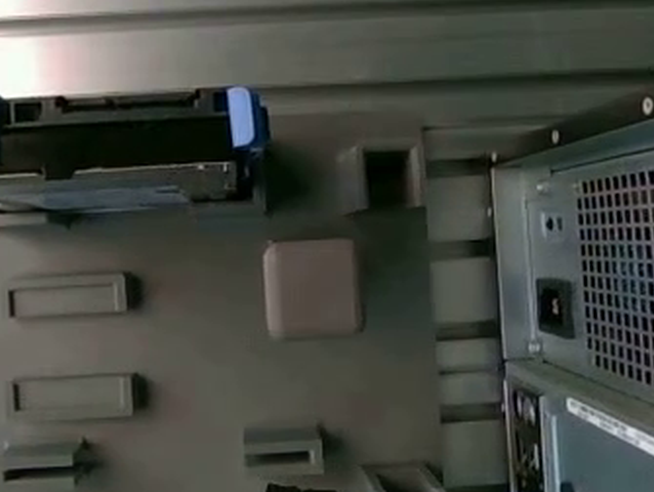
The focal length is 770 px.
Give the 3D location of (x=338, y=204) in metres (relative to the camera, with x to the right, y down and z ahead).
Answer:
(0.005, -0.020, 0.368)

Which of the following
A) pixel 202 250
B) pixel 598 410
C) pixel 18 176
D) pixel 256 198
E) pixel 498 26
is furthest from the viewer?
pixel 498 26

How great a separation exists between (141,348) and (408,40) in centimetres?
19.6

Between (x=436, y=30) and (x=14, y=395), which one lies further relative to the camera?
(x=436, y=30)

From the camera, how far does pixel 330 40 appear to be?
14.72 inches

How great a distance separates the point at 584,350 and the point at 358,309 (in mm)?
132

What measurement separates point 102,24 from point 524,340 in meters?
0.251

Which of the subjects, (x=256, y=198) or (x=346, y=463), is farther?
(x=346, y=463)

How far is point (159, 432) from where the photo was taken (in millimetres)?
359

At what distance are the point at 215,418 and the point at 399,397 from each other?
0.087 metres

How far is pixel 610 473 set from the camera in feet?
0.903

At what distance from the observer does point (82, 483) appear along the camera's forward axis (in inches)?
13.96

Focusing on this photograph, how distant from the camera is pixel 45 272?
1.152ft

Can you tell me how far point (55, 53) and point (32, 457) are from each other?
18.8 cm

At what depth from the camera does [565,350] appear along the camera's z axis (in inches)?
13.35

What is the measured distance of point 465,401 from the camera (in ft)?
1.252

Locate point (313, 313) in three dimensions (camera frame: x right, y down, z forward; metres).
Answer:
(-0.004, 0.020, 0.228)

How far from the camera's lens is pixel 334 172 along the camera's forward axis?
1.209 ft

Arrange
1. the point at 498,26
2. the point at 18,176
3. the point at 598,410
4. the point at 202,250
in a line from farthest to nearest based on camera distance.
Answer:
the point at 498,26
the point at 202,250
the point at 598,410
the point at 18,176

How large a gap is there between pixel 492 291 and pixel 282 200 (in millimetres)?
112

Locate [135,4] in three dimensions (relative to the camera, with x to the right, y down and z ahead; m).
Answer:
(-0.093, -0.117, 0.363)

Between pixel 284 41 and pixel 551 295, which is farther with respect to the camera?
pixel 284 41

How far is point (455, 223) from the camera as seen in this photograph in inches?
15.03
